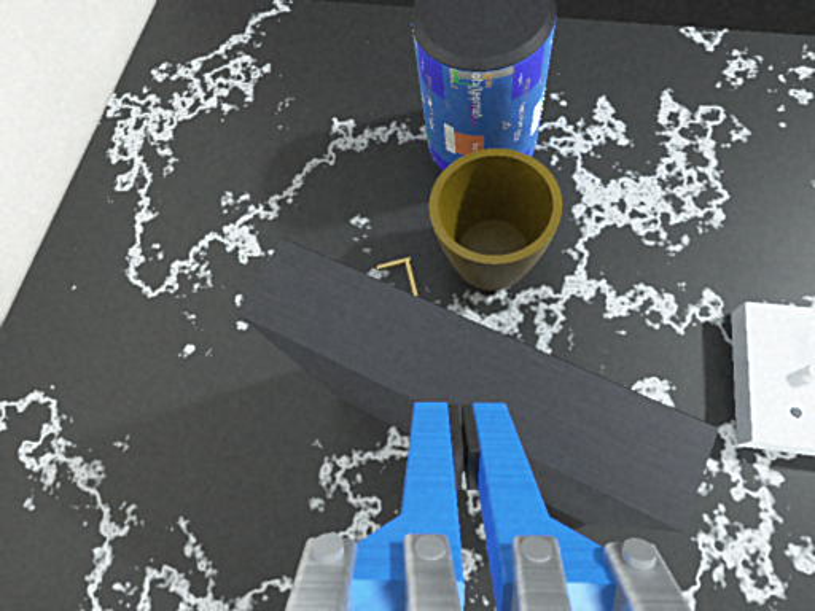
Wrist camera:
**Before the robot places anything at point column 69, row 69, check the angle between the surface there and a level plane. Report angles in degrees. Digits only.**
90

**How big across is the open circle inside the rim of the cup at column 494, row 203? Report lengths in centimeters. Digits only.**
6.1

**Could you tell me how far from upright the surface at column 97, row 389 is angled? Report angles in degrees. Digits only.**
90

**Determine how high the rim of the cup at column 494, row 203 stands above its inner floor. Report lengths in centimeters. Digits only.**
5.6

